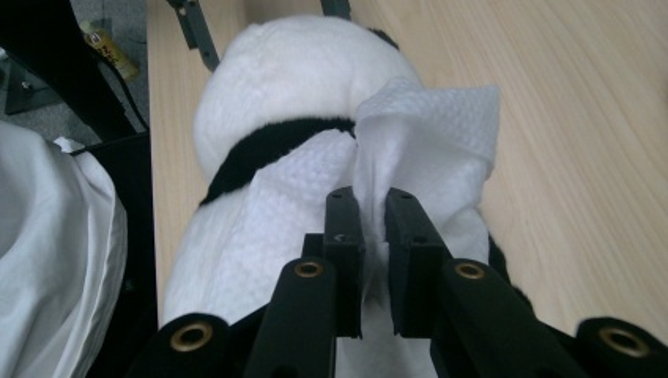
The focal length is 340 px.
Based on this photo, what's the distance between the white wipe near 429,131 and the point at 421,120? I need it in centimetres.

0.6

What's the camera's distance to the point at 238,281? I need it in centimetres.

9.9

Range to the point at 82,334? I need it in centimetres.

28.4

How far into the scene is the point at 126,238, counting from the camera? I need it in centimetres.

34.3

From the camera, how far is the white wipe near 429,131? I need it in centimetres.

11.9

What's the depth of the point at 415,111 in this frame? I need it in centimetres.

11.5

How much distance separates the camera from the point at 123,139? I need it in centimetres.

52.1

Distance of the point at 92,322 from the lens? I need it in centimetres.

29.0

